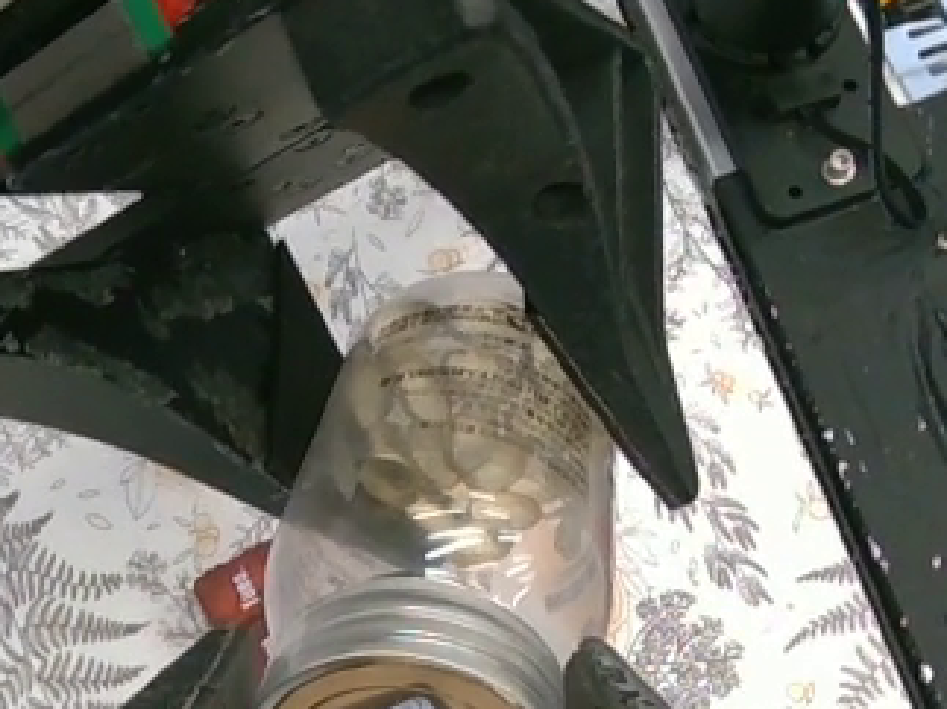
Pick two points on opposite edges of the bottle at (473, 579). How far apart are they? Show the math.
True size ≈ 4.9 cm
Opposite edges: (279, 531), (609, 614)
Size in the image = sqrt((609 - 279)^2 + (614 - 531)^2) = 340 px
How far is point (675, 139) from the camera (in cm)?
50.7
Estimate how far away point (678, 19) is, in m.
0.504
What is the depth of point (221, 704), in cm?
12.0
